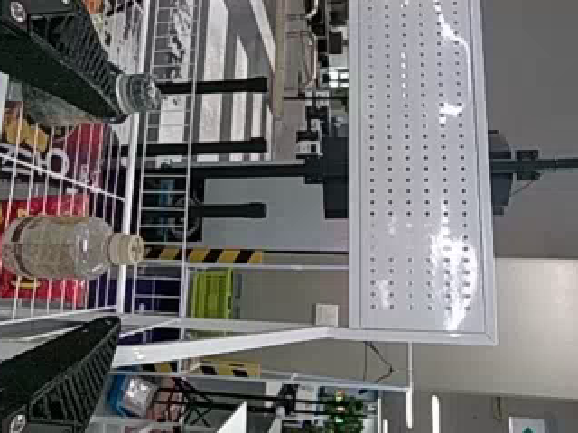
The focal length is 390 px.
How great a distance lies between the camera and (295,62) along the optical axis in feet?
26.011

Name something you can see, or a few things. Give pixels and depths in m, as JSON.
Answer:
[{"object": "cream cap", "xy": [127, 249], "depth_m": 0.369}]

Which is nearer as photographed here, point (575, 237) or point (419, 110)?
point (419, 110)

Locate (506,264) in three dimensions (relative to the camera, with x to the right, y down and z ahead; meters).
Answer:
(1.134, 0.250, 2.078)

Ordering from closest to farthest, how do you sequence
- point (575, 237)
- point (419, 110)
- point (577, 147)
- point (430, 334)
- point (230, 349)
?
point (230, 349)
point (430, 334)
point (419, 110)
point (575, 237)
point (577, 147)

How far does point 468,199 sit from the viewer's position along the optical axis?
0.544 metres

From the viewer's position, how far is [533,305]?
79.81 inches

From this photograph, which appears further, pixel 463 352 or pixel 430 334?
pixel 463 352

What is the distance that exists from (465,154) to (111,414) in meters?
2.283

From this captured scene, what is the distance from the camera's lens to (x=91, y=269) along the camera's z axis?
36.9 centimetres

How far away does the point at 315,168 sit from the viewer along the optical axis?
1.517 metres

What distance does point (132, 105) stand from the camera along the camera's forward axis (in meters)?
0.397

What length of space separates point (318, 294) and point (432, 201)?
1.701m

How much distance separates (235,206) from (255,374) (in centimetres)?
94.5

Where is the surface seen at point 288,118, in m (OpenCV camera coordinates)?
(-0.025, -1.921, 7.650)

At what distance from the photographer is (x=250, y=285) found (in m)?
2.258

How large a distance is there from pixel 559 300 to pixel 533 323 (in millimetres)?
175

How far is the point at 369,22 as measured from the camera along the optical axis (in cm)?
59.8
